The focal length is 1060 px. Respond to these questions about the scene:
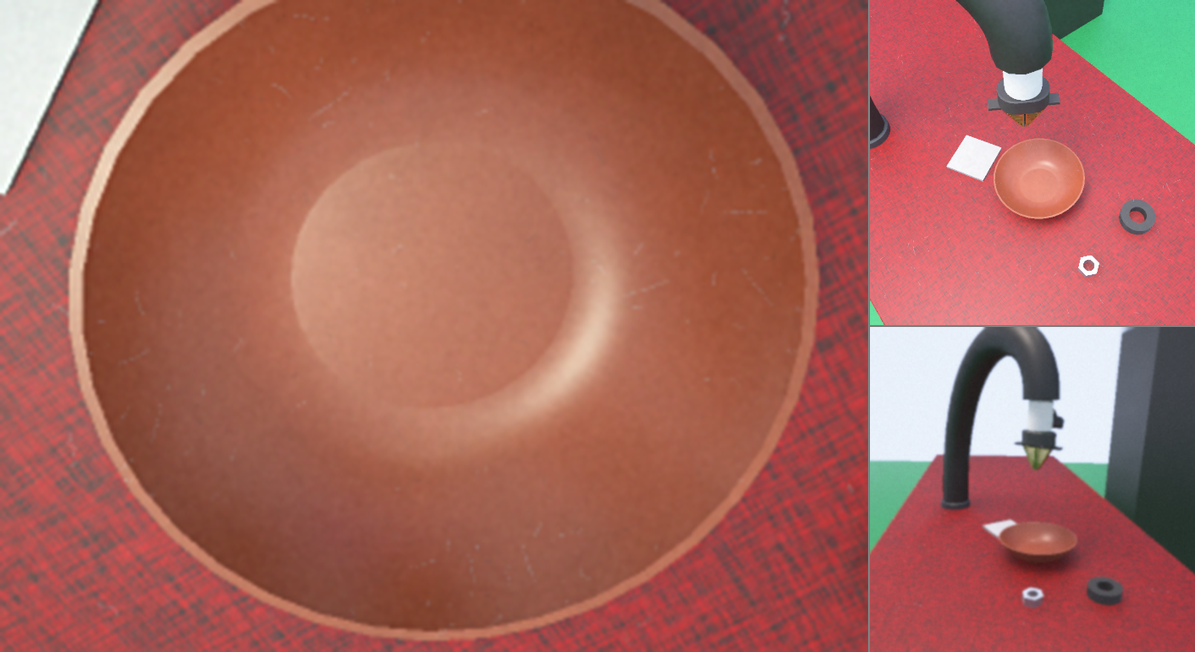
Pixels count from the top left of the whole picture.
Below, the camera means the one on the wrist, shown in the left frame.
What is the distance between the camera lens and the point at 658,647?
34.0 cm

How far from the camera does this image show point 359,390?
0.297 m

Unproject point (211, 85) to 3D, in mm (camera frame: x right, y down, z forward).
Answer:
(-51, -55, 238)

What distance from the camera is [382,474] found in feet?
0.986

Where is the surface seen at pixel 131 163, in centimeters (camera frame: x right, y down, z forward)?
(-6.9, -3.7, 23.7)

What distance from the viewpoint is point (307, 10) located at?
231 mm

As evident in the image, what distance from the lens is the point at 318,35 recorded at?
24.1cm

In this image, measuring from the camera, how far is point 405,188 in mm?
277

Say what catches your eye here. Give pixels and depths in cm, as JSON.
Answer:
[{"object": "bowl", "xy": [443, 292], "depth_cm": 28.8}]

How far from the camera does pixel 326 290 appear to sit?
286 mm

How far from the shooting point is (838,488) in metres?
0.322

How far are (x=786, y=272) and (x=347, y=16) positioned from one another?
11.8 centimetres
